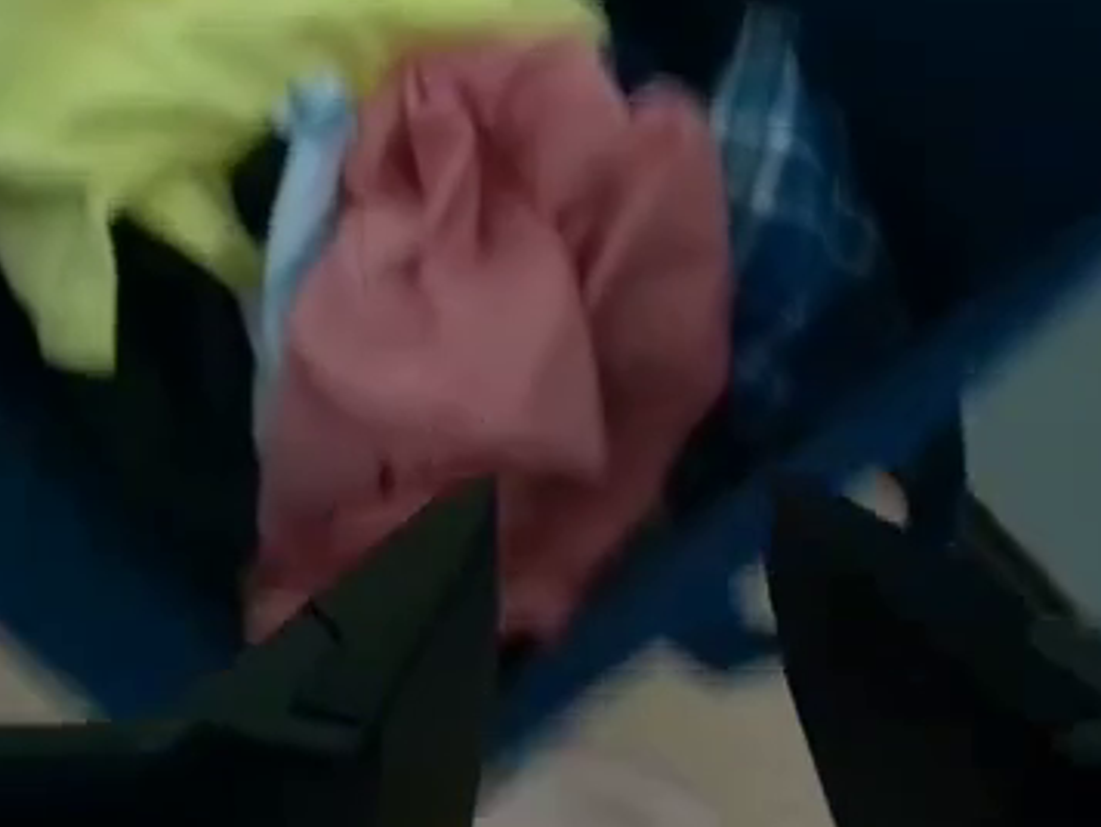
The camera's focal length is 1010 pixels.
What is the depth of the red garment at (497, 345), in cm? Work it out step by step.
Physical size ≈ 11.4 cm
Opposite edges: (283, 334), (729, 357)
Size in pixels = √((729 - 283)² + (357 - 334)²) = 447 px
Depth = focal length × physical size / size in pixels = 1010 × 11.4 / 447 = 25.8 cm
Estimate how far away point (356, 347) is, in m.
0.232
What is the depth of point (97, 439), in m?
0.277
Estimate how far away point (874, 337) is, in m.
0.291
